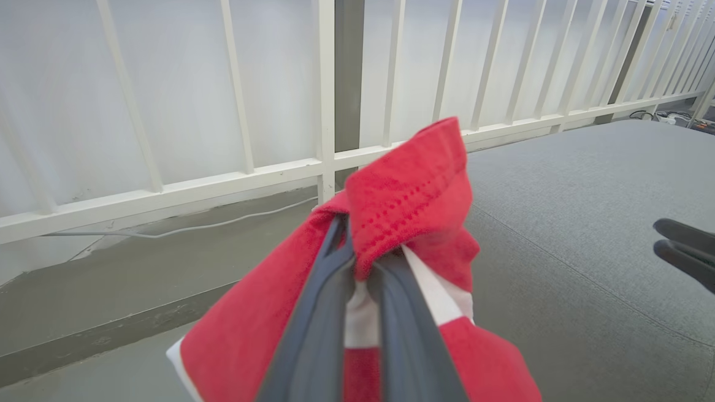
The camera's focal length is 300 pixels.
(1) Tell me how far into the scene the point at <674, 82> sits, measured from the camera. I need it in cm. Digits only.
Solution: 187.4
(2) Tell me how far into the scene the point at <608, 44> sits, measured from the camera. I need it in cm. Digits only.
Solution: 132.0
(3) Tell me how far into the scene the point at <284, 207> sits, measured from the camera. I need it in cm. Digits only.
Solution: 93.1
(4) Tell me how far into the scene the point at <544, 303> sits, measured from the camera. I need it in cm. Digits only.
Solution: 41.9
(5) Tell me how far into the scene the point at <563, 45> sits, measured from the camera. I need it in cm. Digits only.
Solution: 112.7
(6) Tell me how far into the scene the point at <248, 234> sits, measured from the camera. I need it in cm. Digits only.
Solution: 81.2
(7) Tell me the distance between the camera and the point at <123, 249>. I need it in cm. Digits only.
Solution: 73.1
(8) How far is the point at <674, 82> away from the point at <544, 303>? I need it in cm. Digits only.
Solution: 251.3
